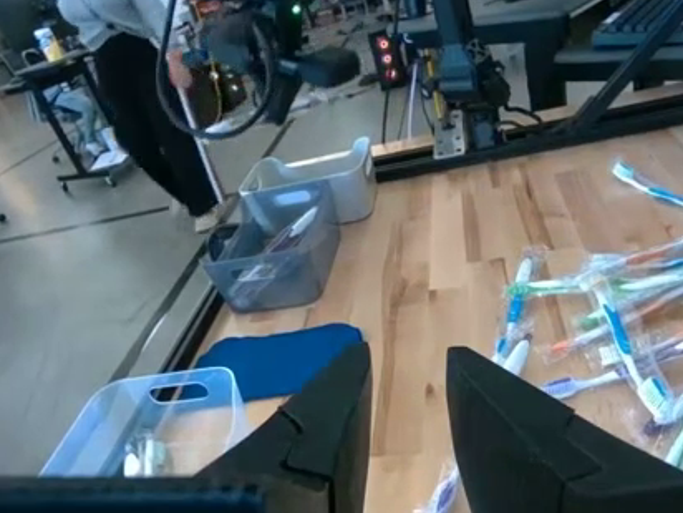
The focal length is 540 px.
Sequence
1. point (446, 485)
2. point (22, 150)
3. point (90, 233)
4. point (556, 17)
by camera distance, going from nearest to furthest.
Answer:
point (446, 485) < point (556, 17) < point (90, 233) < point (22, 150)

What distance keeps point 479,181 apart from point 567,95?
482mm

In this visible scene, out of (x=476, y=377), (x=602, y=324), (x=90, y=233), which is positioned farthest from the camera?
(x=90, y=233)

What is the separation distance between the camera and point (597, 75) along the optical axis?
0.935m

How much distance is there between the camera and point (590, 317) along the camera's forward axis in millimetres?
445

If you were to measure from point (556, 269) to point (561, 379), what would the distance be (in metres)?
0.135

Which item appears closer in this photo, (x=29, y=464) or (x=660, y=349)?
(x=660, y=349)

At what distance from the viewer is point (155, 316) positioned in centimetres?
225.1

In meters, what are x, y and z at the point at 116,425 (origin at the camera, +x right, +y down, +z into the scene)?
(-0.201, 0.152, 0.483)

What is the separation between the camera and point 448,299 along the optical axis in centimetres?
52.2

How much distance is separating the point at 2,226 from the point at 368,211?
151.15 inches

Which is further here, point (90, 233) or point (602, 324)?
point (90, 233)

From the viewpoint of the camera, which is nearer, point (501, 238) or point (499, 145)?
point (501, 238)

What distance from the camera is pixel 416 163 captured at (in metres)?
0.745

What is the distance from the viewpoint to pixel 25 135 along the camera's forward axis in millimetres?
5175

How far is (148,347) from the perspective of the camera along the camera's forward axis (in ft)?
6.762

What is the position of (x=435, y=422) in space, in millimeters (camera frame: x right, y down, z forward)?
(74, 130, 415)

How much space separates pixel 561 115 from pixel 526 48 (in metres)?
0.366

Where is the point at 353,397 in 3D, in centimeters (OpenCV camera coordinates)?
(0.2, 2.1, 8.1)

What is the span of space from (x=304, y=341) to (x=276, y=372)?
0.141ft

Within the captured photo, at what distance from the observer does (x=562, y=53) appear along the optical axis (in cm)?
100.9

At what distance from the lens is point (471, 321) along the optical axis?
0.489m

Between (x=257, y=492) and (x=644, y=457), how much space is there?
0.050 metres
